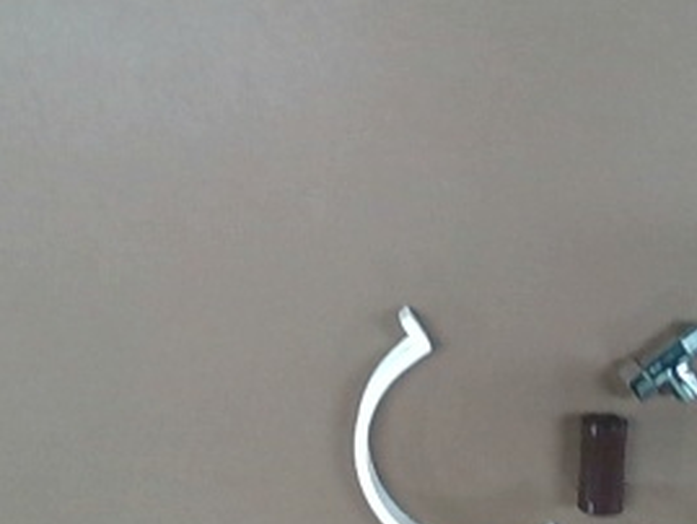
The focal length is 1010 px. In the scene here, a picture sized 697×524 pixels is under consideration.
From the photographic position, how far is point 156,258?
2.151ft

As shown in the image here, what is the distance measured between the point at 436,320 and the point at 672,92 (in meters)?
0.20

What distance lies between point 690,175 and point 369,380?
0.793ft

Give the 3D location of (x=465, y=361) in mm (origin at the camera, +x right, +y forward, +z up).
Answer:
(76, 650, -65)

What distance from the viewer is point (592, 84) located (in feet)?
2.03

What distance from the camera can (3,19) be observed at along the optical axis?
64.0 centimetres

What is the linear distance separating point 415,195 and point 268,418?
0.579 ft

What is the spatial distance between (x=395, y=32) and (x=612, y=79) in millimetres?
138

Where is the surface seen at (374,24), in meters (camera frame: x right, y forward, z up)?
(0.016, 0.623, 0.147)

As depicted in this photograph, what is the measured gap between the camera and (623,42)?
61.4 centimetres

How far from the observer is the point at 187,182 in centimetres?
64.7

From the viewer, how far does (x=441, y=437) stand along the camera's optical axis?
2.161 ft

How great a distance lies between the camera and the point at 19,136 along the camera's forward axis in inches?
25.59

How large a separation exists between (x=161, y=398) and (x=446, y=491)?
0.20 metres

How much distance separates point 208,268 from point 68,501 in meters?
0.19

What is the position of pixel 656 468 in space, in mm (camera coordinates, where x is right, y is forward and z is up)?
(202, 651, -135)

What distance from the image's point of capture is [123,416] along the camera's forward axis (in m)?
0.67

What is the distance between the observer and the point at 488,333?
2.121ft
